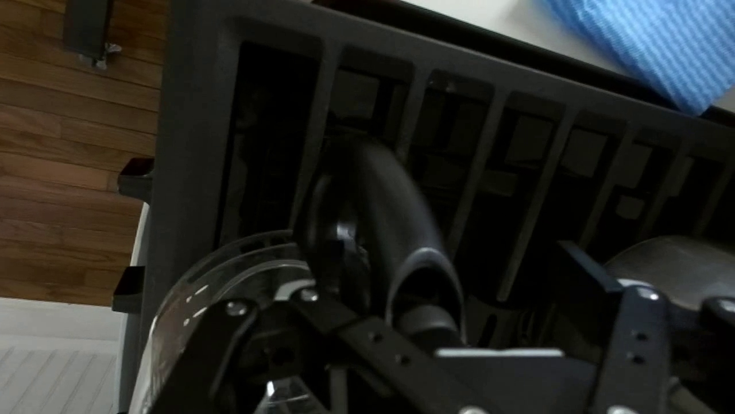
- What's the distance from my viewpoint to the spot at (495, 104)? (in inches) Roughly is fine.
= 10
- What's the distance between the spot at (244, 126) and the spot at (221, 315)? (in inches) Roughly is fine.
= 6
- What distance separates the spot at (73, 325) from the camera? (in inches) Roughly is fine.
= 45
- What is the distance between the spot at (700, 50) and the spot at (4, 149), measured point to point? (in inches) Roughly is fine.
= 53
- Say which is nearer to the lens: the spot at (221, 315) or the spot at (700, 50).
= spot at (221, 315)
